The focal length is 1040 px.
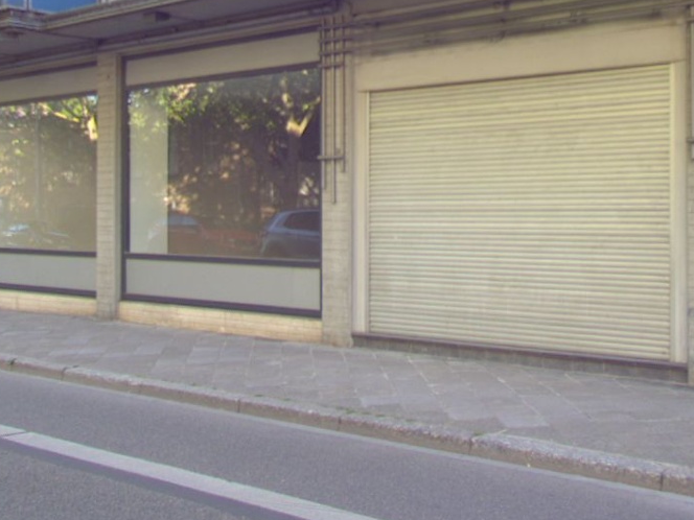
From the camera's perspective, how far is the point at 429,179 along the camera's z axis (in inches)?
401

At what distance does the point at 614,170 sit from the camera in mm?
8890

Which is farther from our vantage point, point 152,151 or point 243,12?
point 152,151

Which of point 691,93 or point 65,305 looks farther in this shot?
point 65,305

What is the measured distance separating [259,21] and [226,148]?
29.2 ft

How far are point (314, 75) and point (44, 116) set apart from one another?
21.8ft

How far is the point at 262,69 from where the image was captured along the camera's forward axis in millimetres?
11617

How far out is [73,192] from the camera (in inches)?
690

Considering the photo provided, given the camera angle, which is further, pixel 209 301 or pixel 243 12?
pixel 209 301

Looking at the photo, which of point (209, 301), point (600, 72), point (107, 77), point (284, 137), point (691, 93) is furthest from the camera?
point (284, 137)

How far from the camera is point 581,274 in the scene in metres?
9.13

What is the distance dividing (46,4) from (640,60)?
7.52 metres

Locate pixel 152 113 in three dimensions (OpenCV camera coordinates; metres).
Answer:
(-2.58, -1.89, 13.71)

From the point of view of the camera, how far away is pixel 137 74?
13.1 metres

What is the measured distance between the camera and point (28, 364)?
10.6 meters

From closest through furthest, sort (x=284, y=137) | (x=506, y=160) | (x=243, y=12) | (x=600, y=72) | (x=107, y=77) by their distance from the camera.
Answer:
(x=600, y=72) → (x=506, y=160) → (x=243, y=12) → (x=107, y=77) → (x=284, y=137)

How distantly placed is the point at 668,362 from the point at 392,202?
3161mm

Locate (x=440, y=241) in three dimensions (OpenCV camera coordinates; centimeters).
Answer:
(90, -17, 1009)

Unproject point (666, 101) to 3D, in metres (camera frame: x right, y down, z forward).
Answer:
(2.62, -1.26, 8.52)

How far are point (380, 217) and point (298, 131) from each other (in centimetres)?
1130

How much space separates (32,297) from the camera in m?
14.7

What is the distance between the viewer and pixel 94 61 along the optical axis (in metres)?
13.7

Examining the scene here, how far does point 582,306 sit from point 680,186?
4.42 ft
